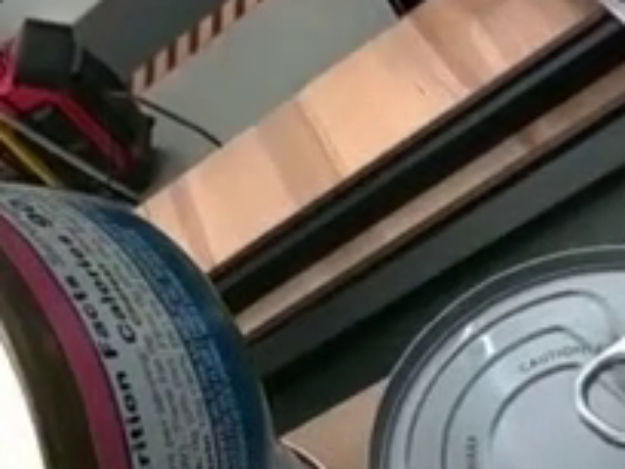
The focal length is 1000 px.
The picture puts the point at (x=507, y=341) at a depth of 21.4 centimetres.
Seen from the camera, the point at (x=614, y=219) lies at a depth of 43.9 centimetres.
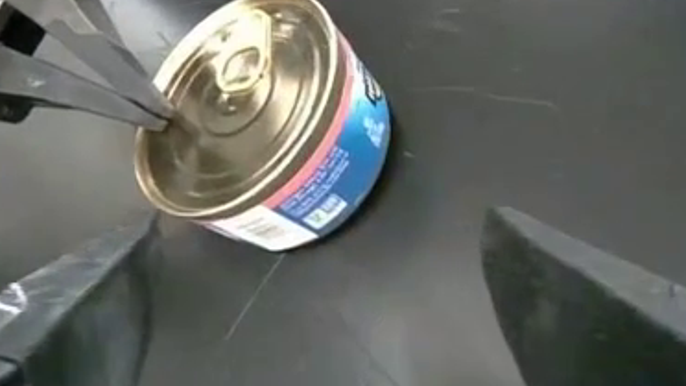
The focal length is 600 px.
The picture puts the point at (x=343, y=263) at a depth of 20.7 centimetres.
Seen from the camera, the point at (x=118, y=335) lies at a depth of 8.3 centimetres.
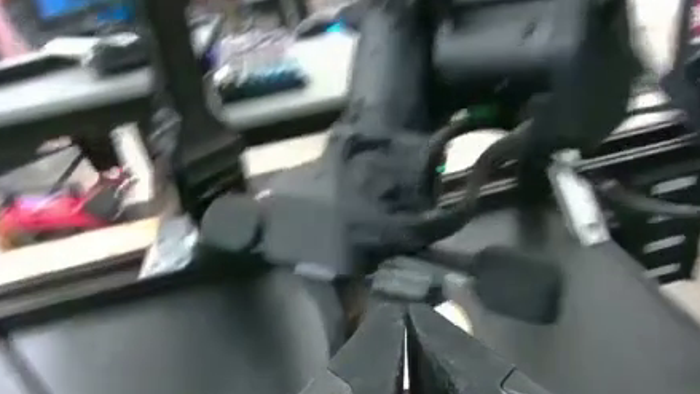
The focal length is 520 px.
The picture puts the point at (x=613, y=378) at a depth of 35.5 centimetres.
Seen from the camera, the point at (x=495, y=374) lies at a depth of 7.0 centimetres.
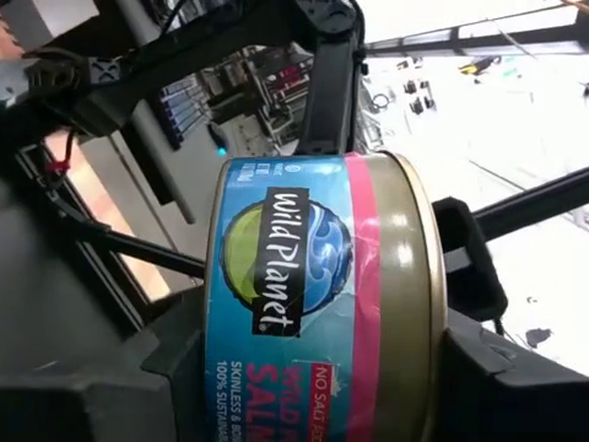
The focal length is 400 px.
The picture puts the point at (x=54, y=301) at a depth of 44.6 centimetres.
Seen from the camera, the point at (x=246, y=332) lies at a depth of 7.4 centimetres.
